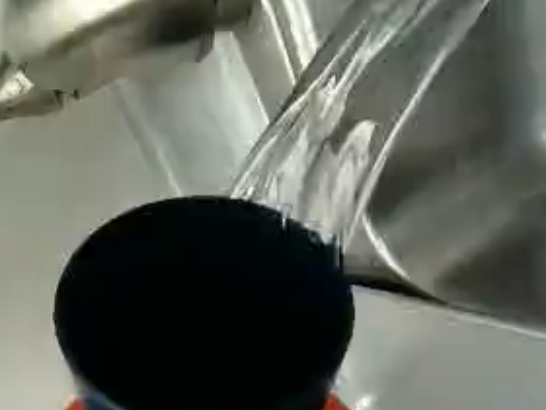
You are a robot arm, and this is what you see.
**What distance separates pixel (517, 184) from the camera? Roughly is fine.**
44 cm

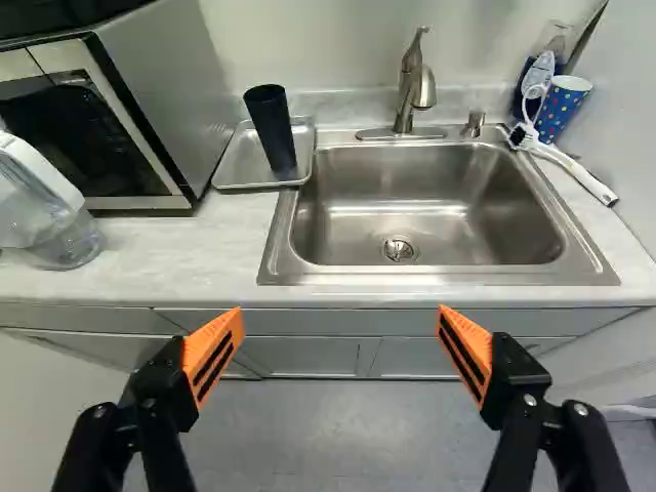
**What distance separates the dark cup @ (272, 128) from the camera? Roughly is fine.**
53 cm

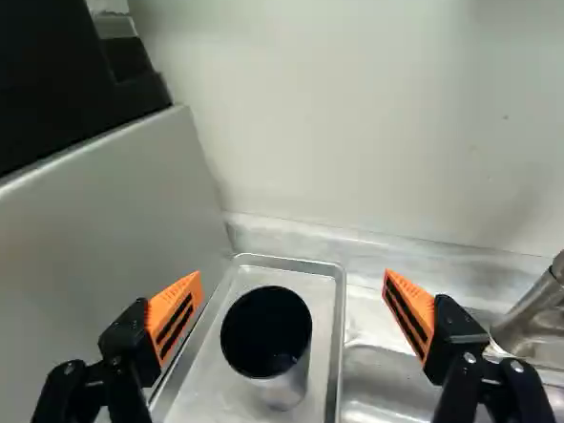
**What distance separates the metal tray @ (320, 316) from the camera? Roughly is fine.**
38 cm

